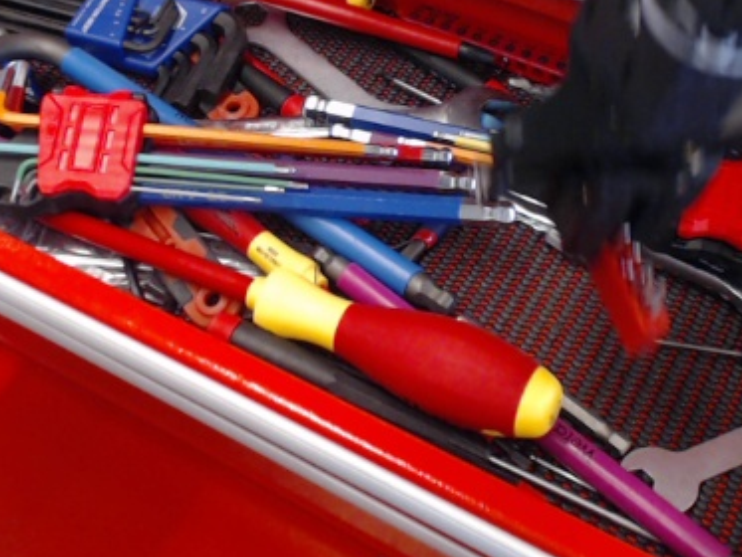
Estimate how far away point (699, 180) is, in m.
0.352
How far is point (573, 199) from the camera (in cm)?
35.4
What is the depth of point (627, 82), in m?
0.329
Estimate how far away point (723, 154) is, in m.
0.354
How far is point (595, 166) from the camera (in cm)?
34.5
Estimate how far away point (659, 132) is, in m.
0.327
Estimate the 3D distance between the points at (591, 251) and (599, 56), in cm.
6.8
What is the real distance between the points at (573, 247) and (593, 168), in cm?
3.5
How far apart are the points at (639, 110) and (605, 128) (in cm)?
1.3
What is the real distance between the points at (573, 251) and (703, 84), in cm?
8.0
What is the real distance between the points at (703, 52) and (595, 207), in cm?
6.7
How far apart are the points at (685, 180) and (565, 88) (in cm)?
4.7
